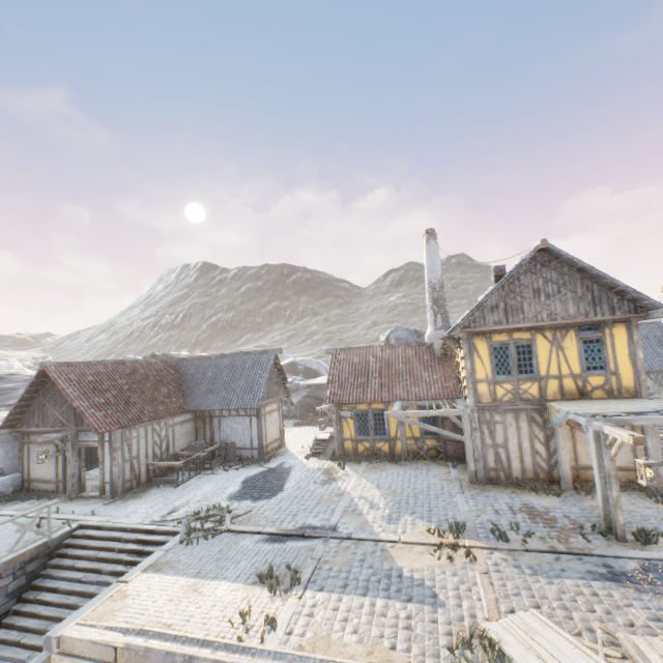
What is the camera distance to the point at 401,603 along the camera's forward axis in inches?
277

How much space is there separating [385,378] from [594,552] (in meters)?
10.6

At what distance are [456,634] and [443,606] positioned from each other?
698mm

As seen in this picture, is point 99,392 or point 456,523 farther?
point 99,392

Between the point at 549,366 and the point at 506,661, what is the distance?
973 centimetres

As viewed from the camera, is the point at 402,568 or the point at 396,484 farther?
the point at 396,484

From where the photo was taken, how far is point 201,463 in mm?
17953

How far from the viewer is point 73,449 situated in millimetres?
14625

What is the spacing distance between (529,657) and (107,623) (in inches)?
325

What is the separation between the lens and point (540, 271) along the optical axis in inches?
492

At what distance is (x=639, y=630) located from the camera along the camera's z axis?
5.97 metres

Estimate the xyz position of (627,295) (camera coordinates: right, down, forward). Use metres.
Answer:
(10.30, -1.24, 11.54)

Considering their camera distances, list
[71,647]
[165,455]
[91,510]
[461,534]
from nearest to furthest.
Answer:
[71,647] < [461,534] < [91,510] < [165,455]

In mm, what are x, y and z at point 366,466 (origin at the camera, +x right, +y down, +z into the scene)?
(1664, 6480, 15891)

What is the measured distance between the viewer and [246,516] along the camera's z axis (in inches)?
458

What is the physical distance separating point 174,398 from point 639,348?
21.1 m

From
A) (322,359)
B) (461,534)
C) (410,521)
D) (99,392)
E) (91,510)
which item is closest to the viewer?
(461,534)

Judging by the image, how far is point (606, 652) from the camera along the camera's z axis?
5.57 metres

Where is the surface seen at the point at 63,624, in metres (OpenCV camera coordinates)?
(-5.81, 6.35, 7.19)

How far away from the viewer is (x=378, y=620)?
262 inches

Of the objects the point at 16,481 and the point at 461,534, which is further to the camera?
the point at 16,481

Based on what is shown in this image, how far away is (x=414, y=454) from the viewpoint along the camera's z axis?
16.5 metres

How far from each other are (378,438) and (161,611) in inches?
449
